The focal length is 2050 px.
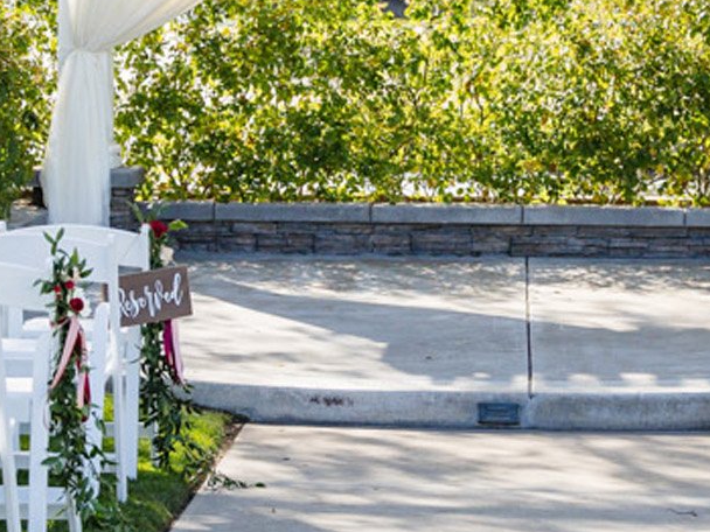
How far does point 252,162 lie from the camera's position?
12.3m

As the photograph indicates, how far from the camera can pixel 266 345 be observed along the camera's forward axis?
9.12m

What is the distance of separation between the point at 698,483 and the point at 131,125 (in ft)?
19.4

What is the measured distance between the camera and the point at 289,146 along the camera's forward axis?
1218cm

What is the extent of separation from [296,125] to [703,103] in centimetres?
242

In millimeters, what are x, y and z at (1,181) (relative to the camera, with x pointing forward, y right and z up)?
(10963, -1837, 447)

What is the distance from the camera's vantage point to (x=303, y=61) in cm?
1216

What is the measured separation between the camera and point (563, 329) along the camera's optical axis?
9.64 metres

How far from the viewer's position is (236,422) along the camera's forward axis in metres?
8.19

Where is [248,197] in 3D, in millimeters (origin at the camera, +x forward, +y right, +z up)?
(12358, -631, 409)

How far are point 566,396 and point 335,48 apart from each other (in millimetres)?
4563

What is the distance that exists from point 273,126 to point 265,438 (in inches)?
177

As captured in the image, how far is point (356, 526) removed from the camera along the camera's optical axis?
6.52 meters

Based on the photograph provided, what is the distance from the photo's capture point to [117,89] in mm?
12293

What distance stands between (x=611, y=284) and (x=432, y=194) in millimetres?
1780

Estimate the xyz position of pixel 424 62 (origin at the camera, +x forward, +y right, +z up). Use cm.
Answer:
(1222, 41, 121)

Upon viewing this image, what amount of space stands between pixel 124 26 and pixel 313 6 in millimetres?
1753

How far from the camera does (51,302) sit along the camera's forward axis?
20.3 ft
